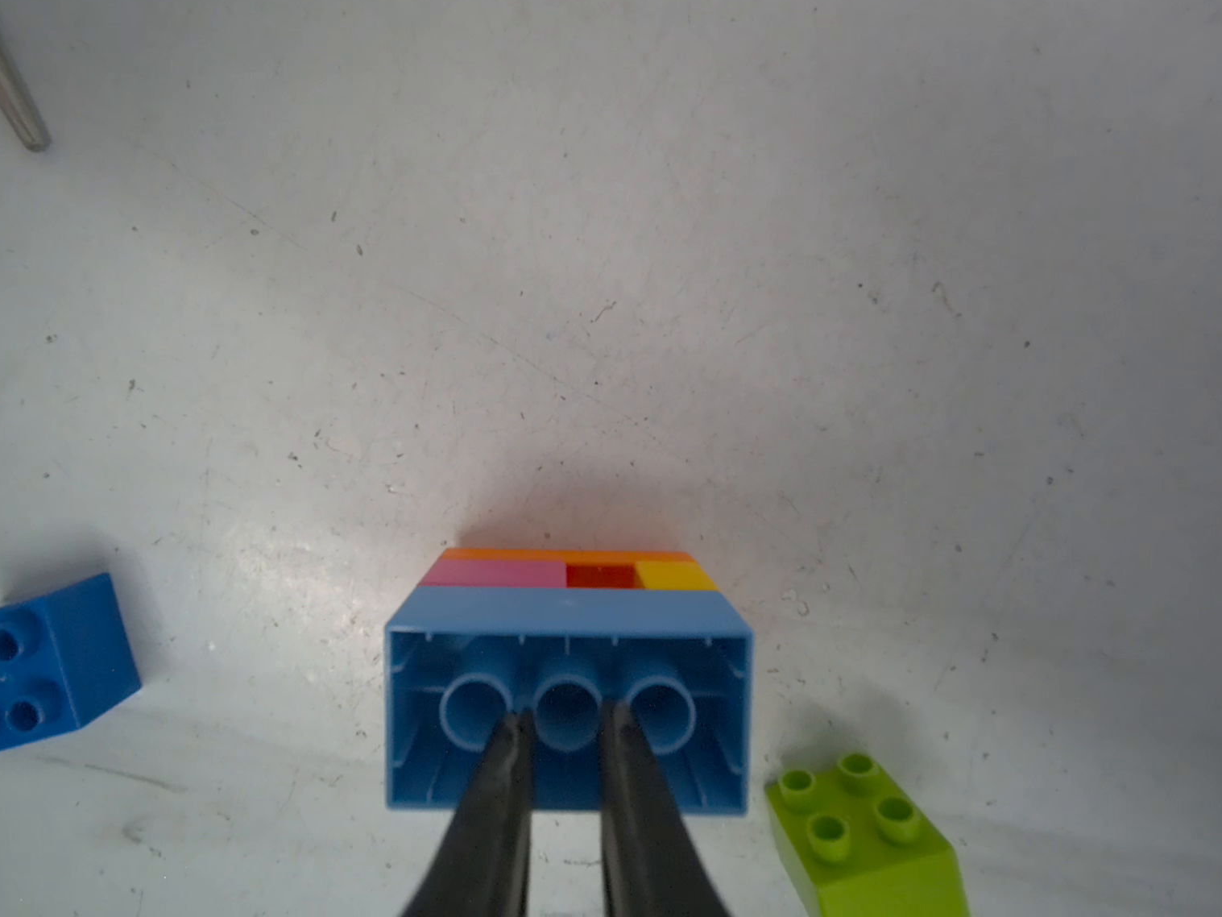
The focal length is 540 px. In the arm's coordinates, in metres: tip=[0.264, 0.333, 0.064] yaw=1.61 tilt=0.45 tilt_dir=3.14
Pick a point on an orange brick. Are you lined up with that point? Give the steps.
Orange brick: at (565, 555)
Going straight down, the gripper lands at: (567, 739)
Offset right in the image ~ 0.000 m
Offset up in the image ~ 0.021 m
Image right, in the arm's axes = (cos(yaw), sin(yaw)) = (cos(1.61), sin(1.61)) = (-0.039, 0.999)
Image up, in the arm's axes = (-sin(yaw), cos(yaw)) = (-0.999, -0.039)
Move = offset right * image right + offset up * image up = 0.000 * (-0.039, 0.999) + 0.021 * (-0.999, -0.039) = (-0.021, -0.001) m
Target = tip + move = (0.264, 0.333) + (-0.021, -0.001) = (0.243, 0.332) m
Distance to move = sqrt((-0.021)**2 + (-0.001)**2) = 0.021 m
Lined up (within 0.02 m)? 0.021 >= 0.02, so no
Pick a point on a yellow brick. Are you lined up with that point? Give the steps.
Yellow brick: at (674, 575)
Going straight down, the gripper lands at: (567, 739)
Offset right in the image ~ 0.025 m
Offset up in the image ~ 0.020 m
Image right, in the arm's axes = (cos(yaw), sin(yaw)) = (cos(1.61), sin(1.61)) = (-0.039, 0.999)
Image up, in the arm's axes = (-sin(yaw), cos(yaw)) = (-0.999, -0.039)
Move = offset right * image right + offset up * image up = 0.025 * (-0.039, 0.999) + 0.020 * (-0.999, -0.039) = (-0.021, 0.024) m
Target = tip + move = (0.264, 0.333) + (-0.021, 0.024) = (0.243, 0.357) m
Distance to move = sqrt((-0.021)**2 + 0.024**2) = 0.032 m
Lined up (within 0.02 m)? 0.032 >= 0.02, so no
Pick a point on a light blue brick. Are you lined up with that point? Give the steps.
Light blue brick: at (569, 612)
Going straight down, the gripper lands at: (567, 739)
Offset right in the image ~ 0.001 m
Offset up in the image ~ 0.019 m
Image right, in the arm's axes = (cos(yaw), sin(yaw)) = (cos(1.61), sin(1.61)) = (-0.039, 0.999)
Image up, in the arm's axes = (-sin(yaw), cos(yaw)) = (-0.999, -0.039)
Move = offset right * image right + offset up * image up = 0.001 * (-0.039, 0.999) + 0.019 * (-0.999, -0.039) = (-0.019, 0.000) m
Target = tip + move = (0.264, 0.333) + (-0.019, 0.000) = (0.245, 0.333) m
Distance to move = sqrt((-0.019)**2 + 0.000**2) = 0.019 m
Lined up (within 0.02 m)? 0.019 < 0.02, so yes
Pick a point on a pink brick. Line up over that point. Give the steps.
Pink brick: at (493, 573)
Going straight down, the gripper lands at: (567, 739)
Offset right in the image ~ -0.016 m
Offset up in the image ~ 0.021 m
Image right, in the arm's axes = (cos(yaw), sin(yaw)) = (cos(1.61), sin(1.61)) = (-0.039, 0.999)
Image up, in the arm's axes = (-sin(yaw), cos(yaw)) = (-0.999, -0.039)
Move = offset right * image right + offset up * image up = -0.016 * (-0.039, 0.999) + 0.021 * (-0.999, -0.039) = (-0.020, -0.017) m
Target = tip + move = (0.264, 0.333) + (-0.020, -0.017) = (0.244, 0.316) m
Distance to move = sqrt((-0.020)**2 + (-0.017)**2) = 0.026 m
Lined up already (within 0.02 m)? 0.026 >= 0.02, so no
